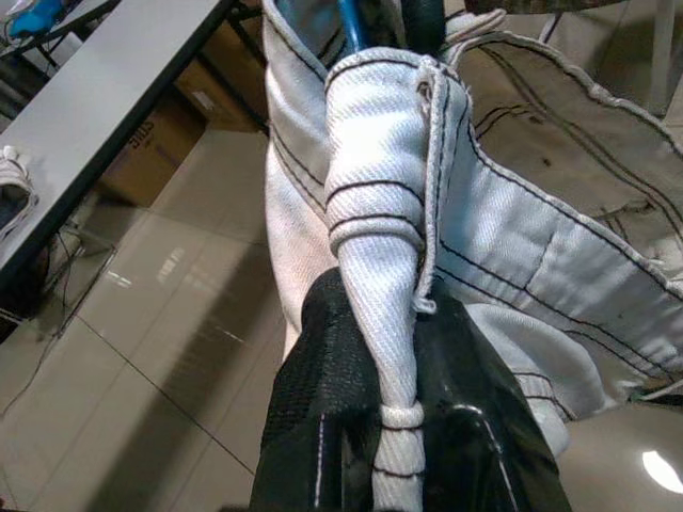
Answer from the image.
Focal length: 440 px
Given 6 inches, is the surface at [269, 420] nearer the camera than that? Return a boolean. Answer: True
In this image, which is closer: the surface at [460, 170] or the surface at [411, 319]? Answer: The surface at [411, 319]
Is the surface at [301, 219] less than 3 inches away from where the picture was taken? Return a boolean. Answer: False
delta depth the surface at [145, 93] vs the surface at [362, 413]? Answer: About 23 inches
